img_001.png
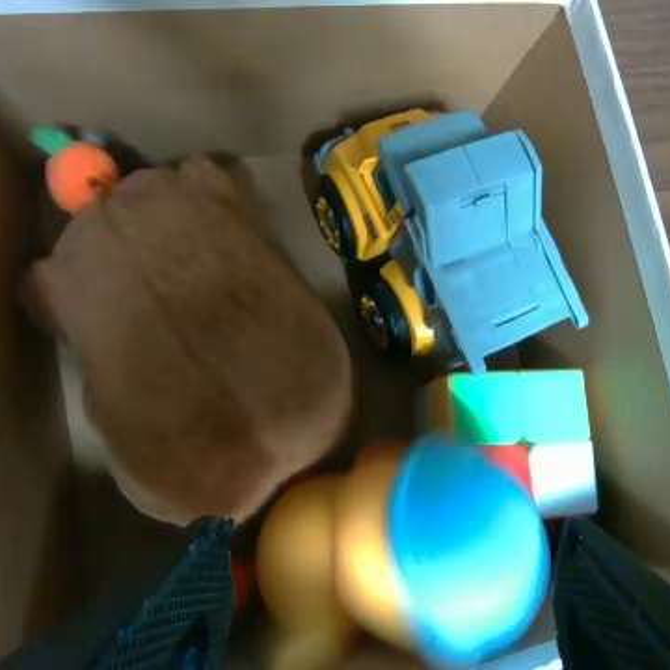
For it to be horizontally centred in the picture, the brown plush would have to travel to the right.
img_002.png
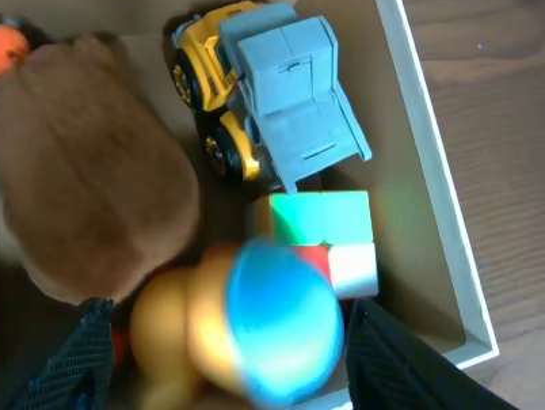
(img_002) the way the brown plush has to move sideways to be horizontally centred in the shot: right.
